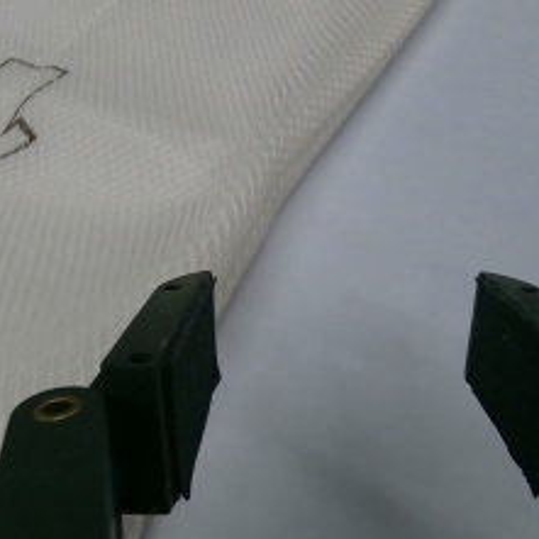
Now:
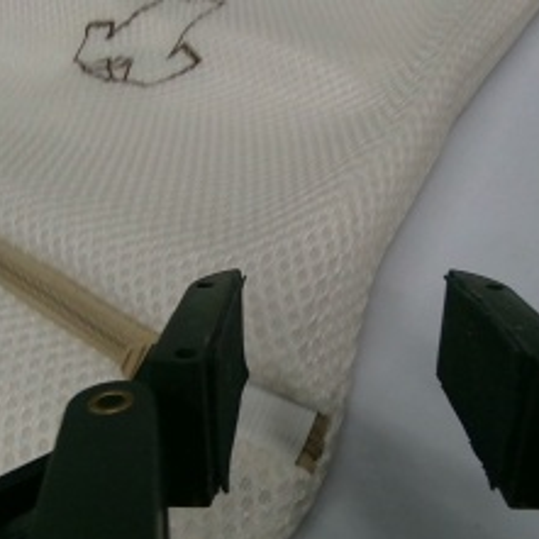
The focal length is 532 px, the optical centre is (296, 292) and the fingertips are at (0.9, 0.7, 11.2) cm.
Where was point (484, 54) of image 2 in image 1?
[321, 125]
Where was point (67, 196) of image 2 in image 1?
out of view
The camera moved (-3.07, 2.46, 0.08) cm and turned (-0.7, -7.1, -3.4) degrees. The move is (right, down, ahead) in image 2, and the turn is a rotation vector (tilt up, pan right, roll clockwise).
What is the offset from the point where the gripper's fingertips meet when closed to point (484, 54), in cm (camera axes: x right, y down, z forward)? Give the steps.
Match in image 1: (321, 125)
Lens distortion: small
Without the rotation = (321, 125) rotated by (0.7, 7.1, 3.4) degrees = (398, 119)
Disparity in x = 398 − 484 = -86 px
Pixels from centre = 398 − 296 = 102 px
Depth = (focal length × move right − pixels from centre × move ahead) ÷ disparity = (532 × (-3.07) − 102 × 0.08) ÷ (-86) = (-1633.24 − 8.16) ÷ (-86) = -1641.4 ÷ (-86) = 19.1 cm
Right of the camera = (x − centre x) × depth ÷ focal length = (484 − 296) × 19.1 ÷ 532 = 6.7 cm
Down from the camera = (y − centre y) × depth ÷ focal length = (54 − 292) × 19.1 ÷ 532 = -8.5 cm
Offset = (right, down, depth) − fingertips = (6.7, -8.5, 19.1) − (0.9, 0.7, 11.2) = (5.8, -9.2, 7.9) cm
If I closed now, would that point be between the fingertips? no
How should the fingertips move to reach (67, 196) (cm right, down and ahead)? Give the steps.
Match in image 1: out of view, so can't triangulate
Depth by eye ≈ 16.2 cm
Right of the camera = (x − centre x) × depth ÷ focal length = (67 − 296) × 16.2 ÷ 532 = -7.0 cm
Down from the camera = (y − centre y) × depth ÷ focal length = (196 − 292) × 16.2 ÷ 532 = -2.9 cm
Offset = (right, down, depth) − fingertips = (-7.0, -2.9, 16.2) − (0.9, 0.7, 11.2) = (-7.9, -3.6, 5.0) cm
If I closed now, would that point be between the fingertips? no
